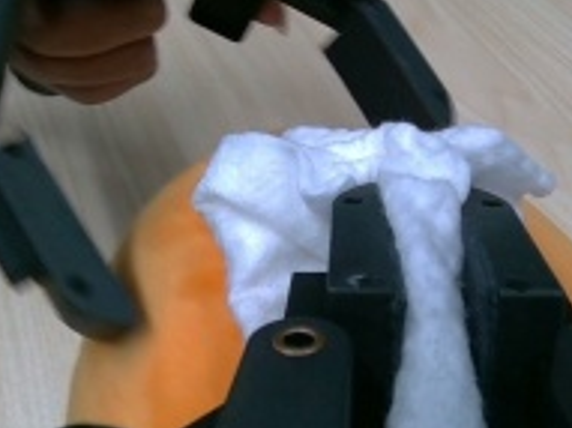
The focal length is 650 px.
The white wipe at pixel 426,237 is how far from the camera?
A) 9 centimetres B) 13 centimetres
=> A
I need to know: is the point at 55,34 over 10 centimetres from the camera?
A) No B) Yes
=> B
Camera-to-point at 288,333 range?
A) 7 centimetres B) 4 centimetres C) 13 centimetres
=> A
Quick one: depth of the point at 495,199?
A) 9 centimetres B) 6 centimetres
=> A
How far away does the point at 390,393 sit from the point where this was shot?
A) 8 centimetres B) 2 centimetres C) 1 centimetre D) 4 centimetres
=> A
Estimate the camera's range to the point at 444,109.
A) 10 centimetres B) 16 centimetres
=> B
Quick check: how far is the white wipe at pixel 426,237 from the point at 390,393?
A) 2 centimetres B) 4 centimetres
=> A
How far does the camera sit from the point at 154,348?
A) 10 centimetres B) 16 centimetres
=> A
